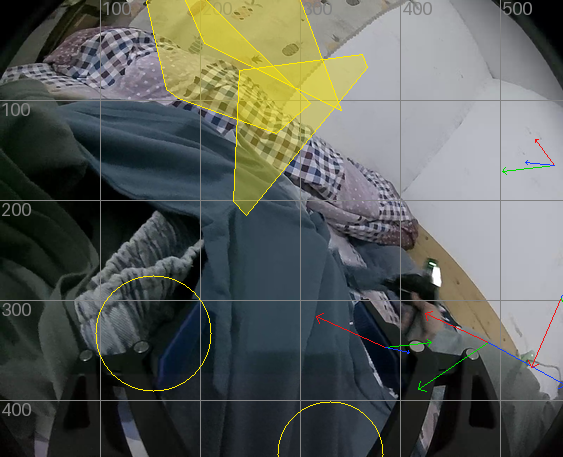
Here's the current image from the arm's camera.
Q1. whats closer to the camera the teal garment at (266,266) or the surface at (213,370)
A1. the surface at (213,370)

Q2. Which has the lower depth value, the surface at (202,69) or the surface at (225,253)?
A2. the surface at (225,253)

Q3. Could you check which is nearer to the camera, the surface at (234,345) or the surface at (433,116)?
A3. the surface at (234,345)

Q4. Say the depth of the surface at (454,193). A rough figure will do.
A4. 110 cm

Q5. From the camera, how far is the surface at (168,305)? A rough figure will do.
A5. 13 cm

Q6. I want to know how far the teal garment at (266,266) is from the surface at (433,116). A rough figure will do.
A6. 182 cm

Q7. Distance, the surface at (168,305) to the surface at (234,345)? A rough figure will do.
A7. 5 cm

